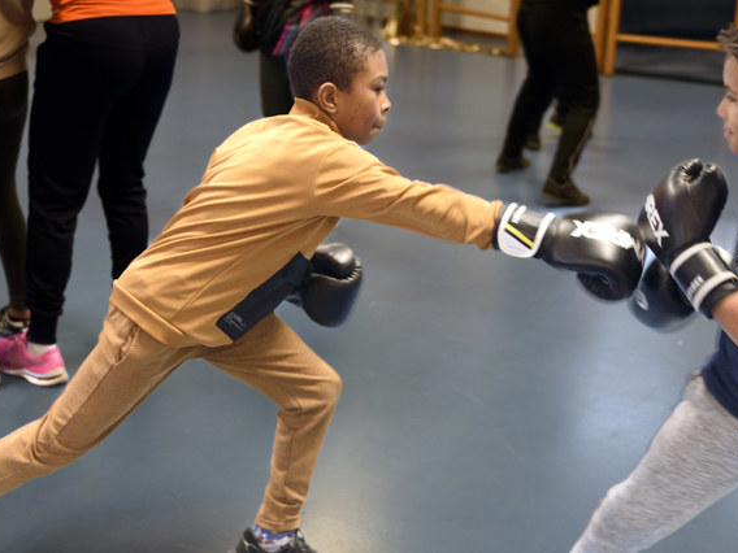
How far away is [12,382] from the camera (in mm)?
2701

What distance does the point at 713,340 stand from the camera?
3.09m

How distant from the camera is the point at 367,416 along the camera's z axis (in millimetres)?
2580

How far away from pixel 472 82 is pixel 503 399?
4.33m

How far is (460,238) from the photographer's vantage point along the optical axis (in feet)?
5.23

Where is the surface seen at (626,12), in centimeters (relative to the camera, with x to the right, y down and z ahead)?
(180, -185, 749)

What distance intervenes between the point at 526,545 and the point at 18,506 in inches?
41.0

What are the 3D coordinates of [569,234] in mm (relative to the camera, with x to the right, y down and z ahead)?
(302, -64, 1616)

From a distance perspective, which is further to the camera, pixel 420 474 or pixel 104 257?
pixel 104 257

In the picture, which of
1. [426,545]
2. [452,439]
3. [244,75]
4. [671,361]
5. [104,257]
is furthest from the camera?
[244,75]

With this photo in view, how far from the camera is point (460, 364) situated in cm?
288

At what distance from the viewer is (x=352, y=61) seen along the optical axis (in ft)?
5.56

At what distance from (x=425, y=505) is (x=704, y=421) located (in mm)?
746

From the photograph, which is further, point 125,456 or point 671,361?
point 671,361

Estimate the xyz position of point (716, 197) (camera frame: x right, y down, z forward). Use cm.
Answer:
(52, -12, 163)

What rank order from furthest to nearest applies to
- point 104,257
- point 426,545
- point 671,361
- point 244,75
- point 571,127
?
1. point 244,75
2. point 571,127
3. point 104,257
4. point 671,361
5. point 426,545

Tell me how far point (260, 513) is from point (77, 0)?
1.25m

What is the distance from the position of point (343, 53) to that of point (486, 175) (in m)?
3.00

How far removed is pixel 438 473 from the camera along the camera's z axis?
92.2 inches

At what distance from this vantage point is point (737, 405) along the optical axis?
5.24ft

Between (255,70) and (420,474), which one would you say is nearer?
(420,474)

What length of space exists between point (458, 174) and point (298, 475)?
2.88 meters

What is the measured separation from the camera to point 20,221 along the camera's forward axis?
2805 millimetres
